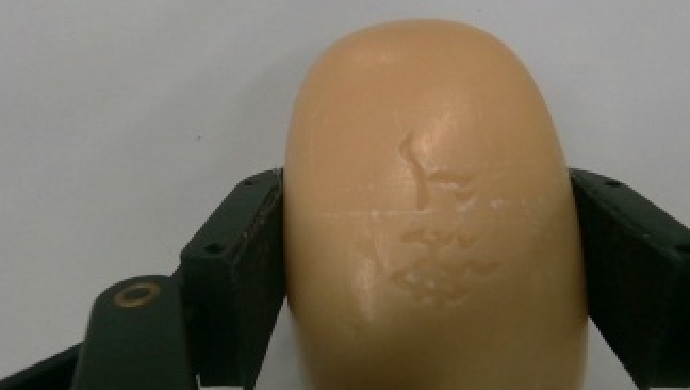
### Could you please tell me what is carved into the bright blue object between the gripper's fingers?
It's orange-tan, not blue; character-like marks.

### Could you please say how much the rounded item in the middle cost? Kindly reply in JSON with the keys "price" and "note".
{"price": null, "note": "The price can't be told from the photo."}

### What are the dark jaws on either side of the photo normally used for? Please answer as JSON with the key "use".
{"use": "gripping and holding objects"}

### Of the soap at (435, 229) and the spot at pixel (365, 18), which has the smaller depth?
The soap at (435, 229).

